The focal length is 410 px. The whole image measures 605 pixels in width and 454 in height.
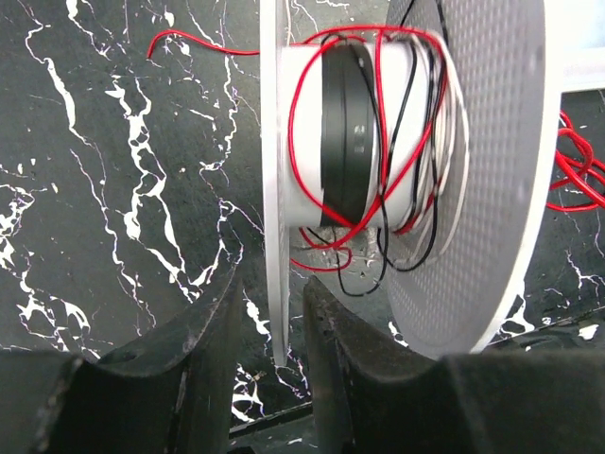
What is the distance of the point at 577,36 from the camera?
27.5cm

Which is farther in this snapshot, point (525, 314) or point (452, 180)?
point (525, 314)

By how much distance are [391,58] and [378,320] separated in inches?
8.68

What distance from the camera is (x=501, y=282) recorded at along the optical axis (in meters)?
0.111

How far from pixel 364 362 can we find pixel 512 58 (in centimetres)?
8.6

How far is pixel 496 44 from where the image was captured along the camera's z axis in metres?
0.112

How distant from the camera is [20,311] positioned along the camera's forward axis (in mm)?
310

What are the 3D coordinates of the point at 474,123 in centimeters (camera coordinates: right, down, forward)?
(5.1, -3.1, 12.6)

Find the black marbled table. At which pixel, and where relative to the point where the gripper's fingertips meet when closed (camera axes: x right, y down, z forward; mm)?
(25,188), offset (-195, -48, 142)

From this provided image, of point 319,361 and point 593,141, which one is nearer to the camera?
point 319,361

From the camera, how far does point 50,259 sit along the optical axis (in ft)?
0.990

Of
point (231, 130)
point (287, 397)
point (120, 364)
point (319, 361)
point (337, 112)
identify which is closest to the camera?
point (120, 364)

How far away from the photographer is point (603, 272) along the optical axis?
31.1 cm

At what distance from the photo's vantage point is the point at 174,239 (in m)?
0.300

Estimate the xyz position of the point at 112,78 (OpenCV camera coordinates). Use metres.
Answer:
(-0.132, -0.103, 0.277)

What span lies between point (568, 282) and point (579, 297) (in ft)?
0.049

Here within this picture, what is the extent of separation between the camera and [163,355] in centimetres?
7.2

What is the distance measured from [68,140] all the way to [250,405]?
0.813ft
